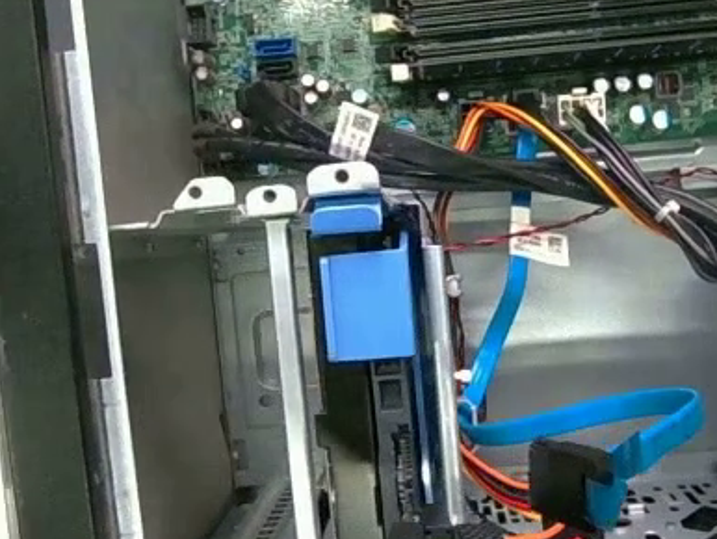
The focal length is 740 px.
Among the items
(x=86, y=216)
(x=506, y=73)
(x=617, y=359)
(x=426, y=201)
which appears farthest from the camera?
(x=617, y=359)

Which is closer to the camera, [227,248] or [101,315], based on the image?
[101,315]

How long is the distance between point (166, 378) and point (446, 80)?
16.6 cm

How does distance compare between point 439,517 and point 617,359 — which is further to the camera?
point 617,359

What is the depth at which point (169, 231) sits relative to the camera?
0.205 metres

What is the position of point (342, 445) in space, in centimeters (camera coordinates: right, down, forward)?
(-0.4, 4.5, 18.9)

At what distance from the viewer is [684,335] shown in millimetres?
329

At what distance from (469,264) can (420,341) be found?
0.152 meters

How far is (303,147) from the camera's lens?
0.265m

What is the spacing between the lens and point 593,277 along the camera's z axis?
332 millimetres

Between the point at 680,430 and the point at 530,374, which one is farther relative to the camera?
the point at 530,374

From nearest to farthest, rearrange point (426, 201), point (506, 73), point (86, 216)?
point (86, 216)
point (426, 201)
point (506, 73)

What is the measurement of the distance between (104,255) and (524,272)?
151 mm

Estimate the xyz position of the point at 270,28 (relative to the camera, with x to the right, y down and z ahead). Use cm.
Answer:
(-3.8, -10.5, 32.3)

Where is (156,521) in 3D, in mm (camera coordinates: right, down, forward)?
(-63, 79, 234)

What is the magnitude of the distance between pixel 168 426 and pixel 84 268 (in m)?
0.102

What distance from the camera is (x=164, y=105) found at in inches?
10.91

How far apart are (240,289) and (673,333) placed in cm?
20.0

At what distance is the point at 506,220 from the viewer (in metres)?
0.324

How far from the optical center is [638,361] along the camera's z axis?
33.2cm

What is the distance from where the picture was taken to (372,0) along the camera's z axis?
0.981 ft

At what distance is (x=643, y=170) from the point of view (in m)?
0.316

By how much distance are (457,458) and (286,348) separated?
0.054 metres
